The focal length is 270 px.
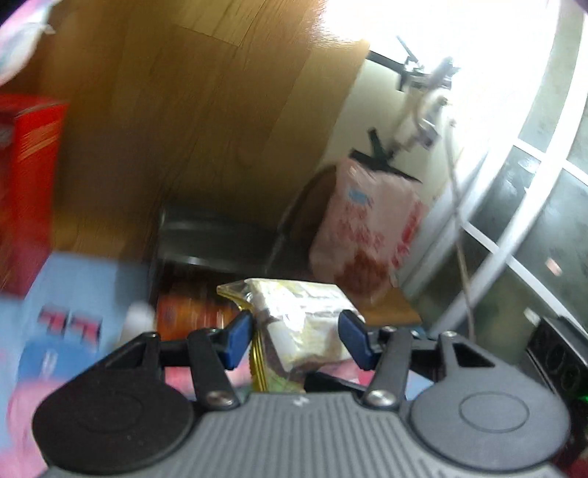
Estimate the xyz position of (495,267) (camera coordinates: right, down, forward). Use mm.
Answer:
(450, 36, 516)

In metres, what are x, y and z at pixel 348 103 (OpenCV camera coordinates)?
(0.076, -0.234, 0.383)

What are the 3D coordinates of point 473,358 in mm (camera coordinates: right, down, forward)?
(58, 36, 74)

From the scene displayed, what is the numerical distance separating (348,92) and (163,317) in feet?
1.256

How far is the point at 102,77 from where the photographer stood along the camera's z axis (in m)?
0.202

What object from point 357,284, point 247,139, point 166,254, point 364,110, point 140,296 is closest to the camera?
point 166,254

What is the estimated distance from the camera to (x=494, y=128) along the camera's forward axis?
0.536 metres

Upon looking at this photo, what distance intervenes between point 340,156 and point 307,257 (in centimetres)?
18.2

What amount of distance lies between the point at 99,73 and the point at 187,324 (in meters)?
0.307

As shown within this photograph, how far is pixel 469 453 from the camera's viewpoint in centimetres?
3.6

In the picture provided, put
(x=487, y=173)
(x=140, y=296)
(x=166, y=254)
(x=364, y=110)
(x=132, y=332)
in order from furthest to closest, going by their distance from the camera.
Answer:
(x=487, y=173) → (x=364, y=110) → (x=140, y=296) → (x=166, y=254) → (x=132, y=332)

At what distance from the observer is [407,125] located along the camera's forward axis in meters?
0.429

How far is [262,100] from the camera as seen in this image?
0.309 meters

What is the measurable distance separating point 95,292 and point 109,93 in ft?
0.770

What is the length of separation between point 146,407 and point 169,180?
1.091ft

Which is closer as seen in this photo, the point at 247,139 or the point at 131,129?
the point at 131,129

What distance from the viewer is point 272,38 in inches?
10.38

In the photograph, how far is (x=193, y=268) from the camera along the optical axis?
0.885 ft

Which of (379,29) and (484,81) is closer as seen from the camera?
(379,29)

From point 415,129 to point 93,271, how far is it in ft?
1.763

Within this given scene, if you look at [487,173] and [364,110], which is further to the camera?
[487,173]

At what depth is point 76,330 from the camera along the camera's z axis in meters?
0.200

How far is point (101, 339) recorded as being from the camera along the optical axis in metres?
0.212
